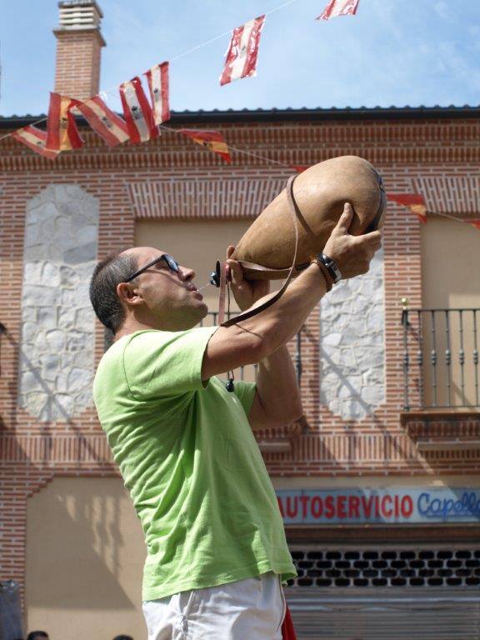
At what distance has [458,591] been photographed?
12.6 m

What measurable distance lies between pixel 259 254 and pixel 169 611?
1181 millimetres

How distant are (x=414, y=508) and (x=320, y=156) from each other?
4.41 meters

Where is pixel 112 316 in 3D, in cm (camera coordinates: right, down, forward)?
(-41, -1, 351)

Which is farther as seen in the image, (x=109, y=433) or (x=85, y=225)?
(x=85, y=225)

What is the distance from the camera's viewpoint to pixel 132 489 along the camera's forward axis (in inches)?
126

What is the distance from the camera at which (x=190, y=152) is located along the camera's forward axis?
13414 mm

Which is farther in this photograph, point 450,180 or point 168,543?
point 450,180

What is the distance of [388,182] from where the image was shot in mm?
13219

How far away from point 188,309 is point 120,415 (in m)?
0.40

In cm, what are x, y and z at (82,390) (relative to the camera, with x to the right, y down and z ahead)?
(-187, 84, 1291)

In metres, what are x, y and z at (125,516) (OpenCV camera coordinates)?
(-1.32, 2.26, 12.51)

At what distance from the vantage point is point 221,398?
129 inches

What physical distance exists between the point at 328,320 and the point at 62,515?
12.7 ft

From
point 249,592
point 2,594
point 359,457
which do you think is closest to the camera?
point 249,592

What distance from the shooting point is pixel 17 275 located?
521 inches

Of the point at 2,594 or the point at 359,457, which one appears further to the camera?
the point at 359,457

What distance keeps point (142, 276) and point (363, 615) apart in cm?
980

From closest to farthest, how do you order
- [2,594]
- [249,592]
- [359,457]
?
[249,592], [2,594], [359,457]

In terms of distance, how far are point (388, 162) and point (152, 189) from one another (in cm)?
291

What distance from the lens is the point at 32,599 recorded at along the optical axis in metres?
12.3

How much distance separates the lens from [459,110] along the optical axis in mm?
13125

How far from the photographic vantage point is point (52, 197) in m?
13.5
